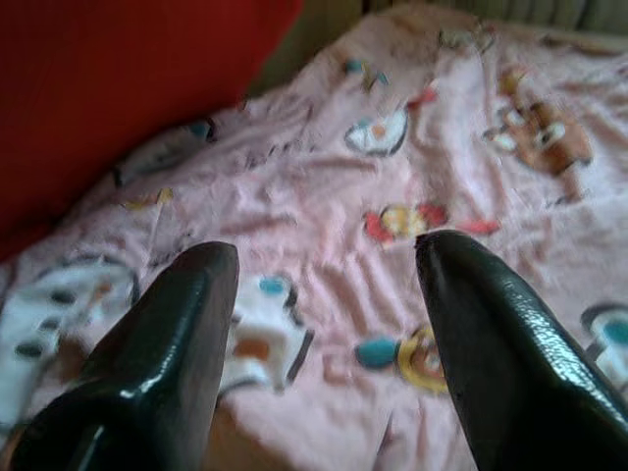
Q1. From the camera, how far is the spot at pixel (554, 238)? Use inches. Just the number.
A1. 17.8

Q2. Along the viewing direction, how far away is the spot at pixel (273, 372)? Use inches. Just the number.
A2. 13.3

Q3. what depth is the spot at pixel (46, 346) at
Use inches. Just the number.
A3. 15.3

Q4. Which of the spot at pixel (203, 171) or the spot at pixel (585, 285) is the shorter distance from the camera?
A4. spot at pixel (585, 285)

